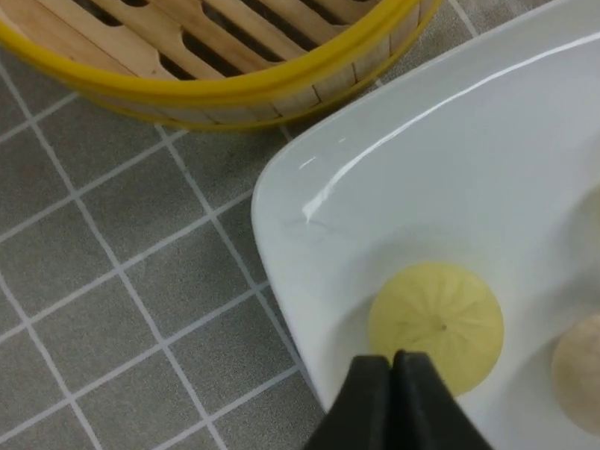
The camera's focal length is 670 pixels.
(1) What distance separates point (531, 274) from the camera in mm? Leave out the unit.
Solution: 295
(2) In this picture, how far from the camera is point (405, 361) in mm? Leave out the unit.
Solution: 110
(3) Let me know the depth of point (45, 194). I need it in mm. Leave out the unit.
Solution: 323
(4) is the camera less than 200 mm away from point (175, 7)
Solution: no
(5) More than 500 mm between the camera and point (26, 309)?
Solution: no
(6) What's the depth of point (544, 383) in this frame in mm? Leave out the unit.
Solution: 290
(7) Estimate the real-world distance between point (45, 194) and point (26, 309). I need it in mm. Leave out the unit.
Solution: 53
